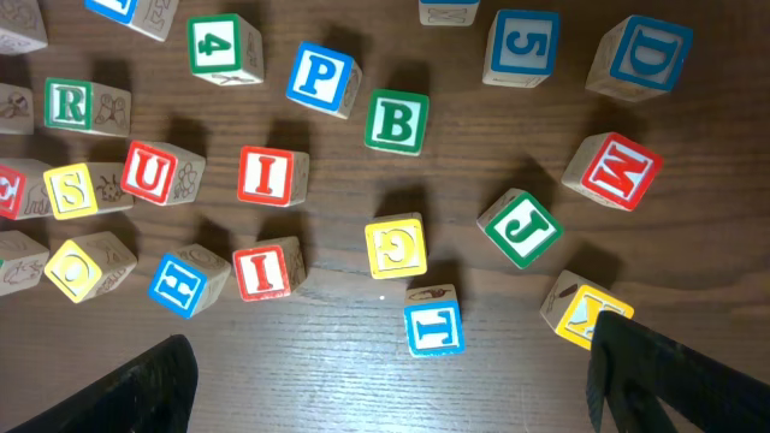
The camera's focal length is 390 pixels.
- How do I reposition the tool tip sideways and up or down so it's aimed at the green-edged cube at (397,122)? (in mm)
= right: 8; up: 31
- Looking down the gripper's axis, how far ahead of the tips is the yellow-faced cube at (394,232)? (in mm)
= 114
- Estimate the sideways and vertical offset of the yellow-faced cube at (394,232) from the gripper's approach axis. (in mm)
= right: 6; down: 24
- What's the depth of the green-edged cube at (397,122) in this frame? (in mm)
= 202
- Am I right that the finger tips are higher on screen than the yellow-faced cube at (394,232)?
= no
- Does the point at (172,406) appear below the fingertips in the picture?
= yes
